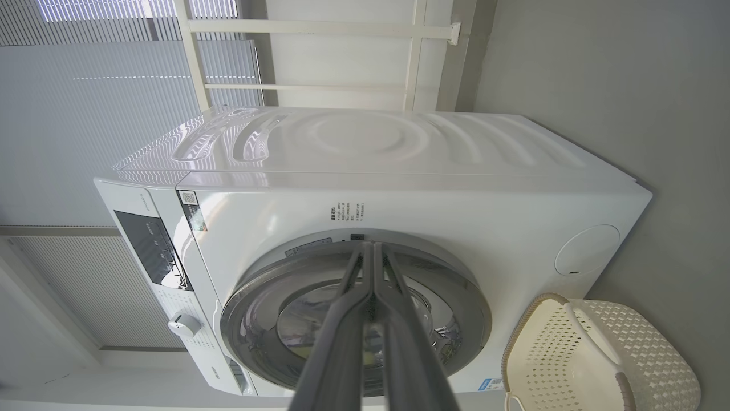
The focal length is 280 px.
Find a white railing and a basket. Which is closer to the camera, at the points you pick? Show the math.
White railing: pixel (414, 30), depth ~ 93.1 cm
Basket: pixel (574, 369), depth ~ 54.1 cm
Depths: 54.1 < 93.1
Answer: basket
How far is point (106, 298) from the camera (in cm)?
153.9
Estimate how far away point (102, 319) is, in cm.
163.2
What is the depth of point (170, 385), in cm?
156.1
